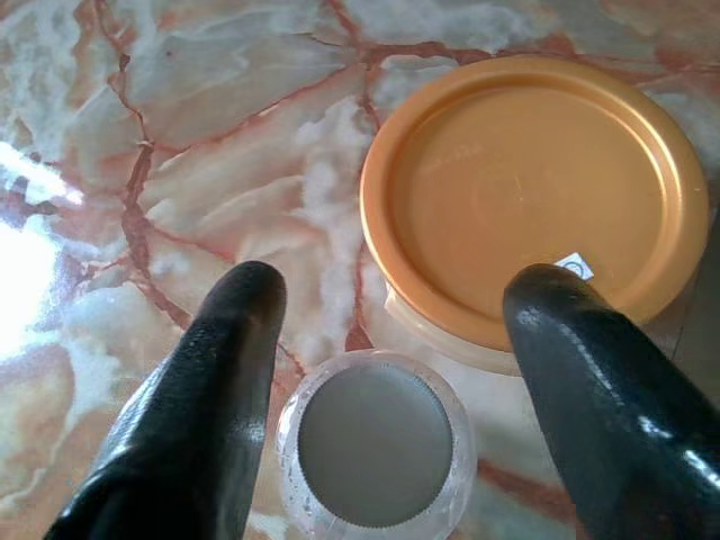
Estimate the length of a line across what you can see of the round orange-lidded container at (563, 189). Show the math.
Actual size ≈ 12.5 cm
Edges: (376, 261), (690, 142)
Size in the image = √((690 − 376)² + (261 − 142)²) = 336 px
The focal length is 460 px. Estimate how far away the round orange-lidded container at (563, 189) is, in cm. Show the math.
Depth = focal length × actual size / size in the image = 460 × 12.5 / 336 = 17.1 cm
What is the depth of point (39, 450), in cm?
22.7
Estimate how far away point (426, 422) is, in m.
0.089
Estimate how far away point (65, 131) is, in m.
0.302
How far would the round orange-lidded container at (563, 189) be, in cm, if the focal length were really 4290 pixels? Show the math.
Depth = focal length × actual size / size in the image = 4290 × 12.5 / 336 = 159.6 cm
